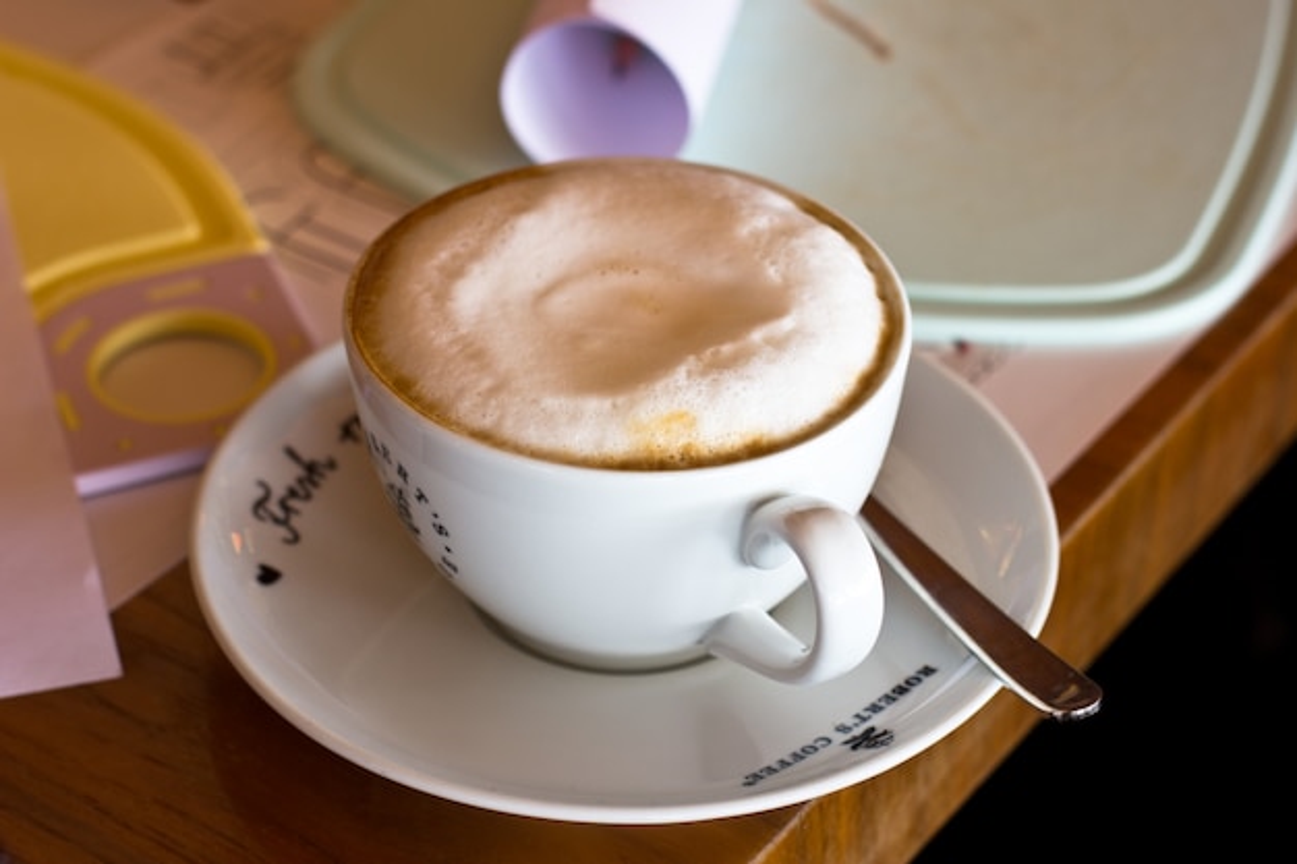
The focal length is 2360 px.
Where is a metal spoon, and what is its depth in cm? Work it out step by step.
Position in the image: (983, 622)
Endpoints: (860, 512), (1088, 715)
Span in pixels = √((1088 - 860)² + (715 - 512)²) = 305 px
Actual span ≈ 5.6 cm
Depth = focal length · actual span / span in pixels = 2360 · 5.6 / 305 = 43.3 cm
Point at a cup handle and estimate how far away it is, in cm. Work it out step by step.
Position in the image: (829, 591)
Endpoints: (786, 682), (827, 504)
Span in pixels = √((827 - 786)² + (682 - 504)²) = 183 px
Actual span ≈ 3.1 cm
Depth = focal length · actual span / span in pixels = 2360 · 3.1 / 183 = 40.0 cm
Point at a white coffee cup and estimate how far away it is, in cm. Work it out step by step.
Position in the image: (591, 504)
Endpoints: (384, 235), (881, 616)
Span in pixels = √((881 - 384)² + (616 - 235)²) = 626 px
Actual span ≈ 11.2 cm
Depth = focal length · actual span / span in pixels = 2360 · 11.2 / 626 = 42.2 cm
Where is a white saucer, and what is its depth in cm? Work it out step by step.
Position in the image: (554, 720)
Endpoints: (206, 614), (1039, 626)
Span in pixels = √((1039 - 206)² + (626 - 614)²) = 833 px
Actual span ≈ 15.6 cm
Depth = focal length · actual span / span in pixels = 2360 · 15.6 / 833 = 44.2 cm
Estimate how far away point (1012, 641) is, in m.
0.431
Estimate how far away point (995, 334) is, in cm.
54.9
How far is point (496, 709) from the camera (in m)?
0.435
